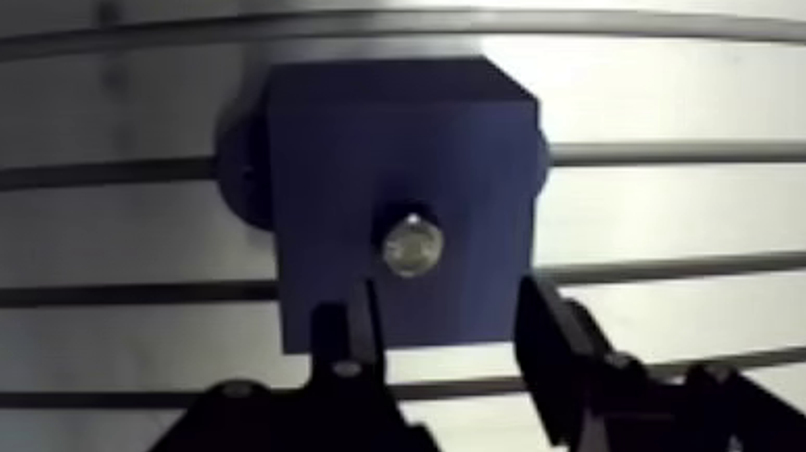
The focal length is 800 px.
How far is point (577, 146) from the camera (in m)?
0.292
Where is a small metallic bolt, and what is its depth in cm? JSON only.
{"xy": [413, 246], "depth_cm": 21.4}
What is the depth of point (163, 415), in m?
0.331
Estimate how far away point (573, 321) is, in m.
0.154
